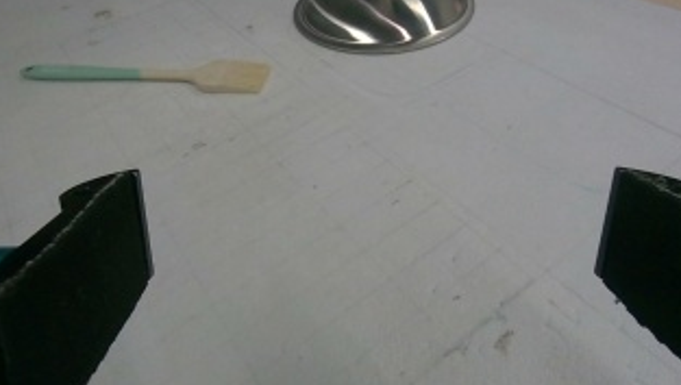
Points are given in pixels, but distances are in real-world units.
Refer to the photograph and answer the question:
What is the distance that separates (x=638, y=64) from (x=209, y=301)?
298 mm

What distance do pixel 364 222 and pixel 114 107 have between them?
0.20m

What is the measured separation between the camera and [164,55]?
1.193 feet

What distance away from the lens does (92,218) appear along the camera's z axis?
7.0 centimetres

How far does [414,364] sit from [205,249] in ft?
0.37

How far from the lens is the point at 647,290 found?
7.9 centimetres

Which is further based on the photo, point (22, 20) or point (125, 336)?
point (22, 20)

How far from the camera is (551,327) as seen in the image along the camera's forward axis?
0.635ft

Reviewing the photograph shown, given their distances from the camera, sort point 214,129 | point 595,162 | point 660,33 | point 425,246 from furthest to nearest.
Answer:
point 660,33
point 214,129
point 595,162
point 425,246

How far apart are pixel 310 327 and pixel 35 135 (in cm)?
23.7

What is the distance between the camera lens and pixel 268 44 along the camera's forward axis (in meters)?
0.36

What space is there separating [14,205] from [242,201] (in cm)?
13.5

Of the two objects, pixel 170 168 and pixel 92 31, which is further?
pixel 92 31

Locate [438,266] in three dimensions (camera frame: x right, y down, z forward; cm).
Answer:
(4.4, 3.3, 21.6)

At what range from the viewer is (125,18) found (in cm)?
41.3

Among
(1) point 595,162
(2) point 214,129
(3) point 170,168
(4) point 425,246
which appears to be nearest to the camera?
(4) point 425,246

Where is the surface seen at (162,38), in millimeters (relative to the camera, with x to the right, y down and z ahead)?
(-149, -129, 382)

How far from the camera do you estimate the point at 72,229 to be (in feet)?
0.21

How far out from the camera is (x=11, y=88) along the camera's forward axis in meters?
0.35

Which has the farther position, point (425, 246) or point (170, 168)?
point (170, 168)

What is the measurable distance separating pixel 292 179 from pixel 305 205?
0.070 feet

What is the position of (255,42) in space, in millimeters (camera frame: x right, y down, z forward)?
(-67, -119, 366)

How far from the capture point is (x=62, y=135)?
0.30 meters
